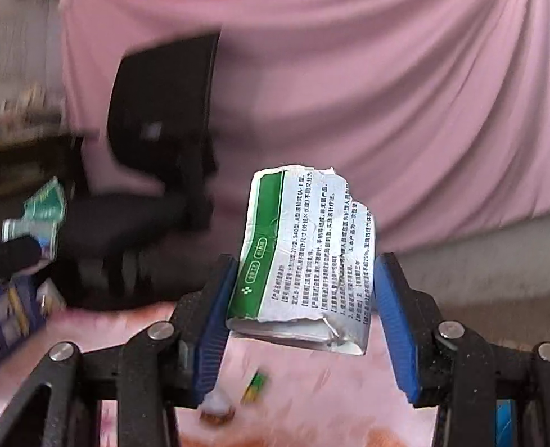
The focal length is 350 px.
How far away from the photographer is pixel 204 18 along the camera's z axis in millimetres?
944

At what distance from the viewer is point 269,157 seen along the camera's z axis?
1.063 metres

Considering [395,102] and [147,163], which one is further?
[147,163]

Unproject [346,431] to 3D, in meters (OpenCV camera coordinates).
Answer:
(0.047, 0.152, 0.212)

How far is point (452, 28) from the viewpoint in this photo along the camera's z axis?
815 mm

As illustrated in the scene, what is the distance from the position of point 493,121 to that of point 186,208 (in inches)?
35.95

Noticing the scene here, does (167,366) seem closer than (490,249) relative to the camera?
Yes

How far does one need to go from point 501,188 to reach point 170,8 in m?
1.237

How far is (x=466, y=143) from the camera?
2.931 ft

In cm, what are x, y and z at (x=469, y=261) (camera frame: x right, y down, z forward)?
(67.8, 15.1, 107.4)

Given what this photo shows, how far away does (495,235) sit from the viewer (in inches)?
40.35

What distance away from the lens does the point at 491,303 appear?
109.1cm

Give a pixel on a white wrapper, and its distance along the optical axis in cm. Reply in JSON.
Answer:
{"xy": [307, 260], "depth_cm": 11.0}

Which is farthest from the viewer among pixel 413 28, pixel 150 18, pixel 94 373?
pixel 150 18

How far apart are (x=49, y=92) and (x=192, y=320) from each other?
151.2cm

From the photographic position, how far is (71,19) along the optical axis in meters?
0.980

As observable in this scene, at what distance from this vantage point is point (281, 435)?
21.6 centimetres

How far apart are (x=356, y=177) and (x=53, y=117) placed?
1.131 metres
